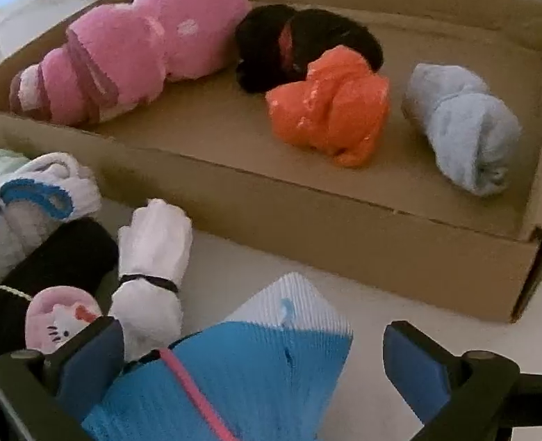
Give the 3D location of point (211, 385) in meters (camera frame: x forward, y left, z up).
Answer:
(0.115, 0.014, -0.038)

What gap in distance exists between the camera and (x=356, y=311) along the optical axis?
0.191m

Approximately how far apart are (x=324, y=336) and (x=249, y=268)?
0.096m

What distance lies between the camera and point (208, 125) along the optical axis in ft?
0.928

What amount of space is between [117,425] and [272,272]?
0.110m

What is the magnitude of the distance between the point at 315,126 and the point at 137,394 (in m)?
0.146

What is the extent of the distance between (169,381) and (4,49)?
470mm

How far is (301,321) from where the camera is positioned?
0.399ft

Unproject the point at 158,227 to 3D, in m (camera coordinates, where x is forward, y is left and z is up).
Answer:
(0.202, 0.044, -0.003)

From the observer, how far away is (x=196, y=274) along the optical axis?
215mm

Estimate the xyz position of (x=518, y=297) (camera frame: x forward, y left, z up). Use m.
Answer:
(0.171, -0.090, -0.028)

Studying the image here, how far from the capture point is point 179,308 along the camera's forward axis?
189 millimetres

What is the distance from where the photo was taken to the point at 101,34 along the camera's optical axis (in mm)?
261

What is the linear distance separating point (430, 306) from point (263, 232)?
0.240 feet

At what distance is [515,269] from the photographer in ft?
0.513

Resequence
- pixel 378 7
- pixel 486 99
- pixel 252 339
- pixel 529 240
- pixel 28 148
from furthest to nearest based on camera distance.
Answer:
pixel 378 7 → pixel 28 148 → pixel 486 99 → pixel 529 240 → pixel 252 339

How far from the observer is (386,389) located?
16.7cm

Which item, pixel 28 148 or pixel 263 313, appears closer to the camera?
pixel 263 313

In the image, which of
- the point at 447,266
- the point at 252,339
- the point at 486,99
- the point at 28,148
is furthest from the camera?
the point at 28,148

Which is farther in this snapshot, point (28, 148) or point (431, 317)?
point (28, 148)

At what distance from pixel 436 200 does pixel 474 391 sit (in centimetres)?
15.1

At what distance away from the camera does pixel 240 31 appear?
28.5 cm

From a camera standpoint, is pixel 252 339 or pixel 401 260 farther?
pixel 401 260
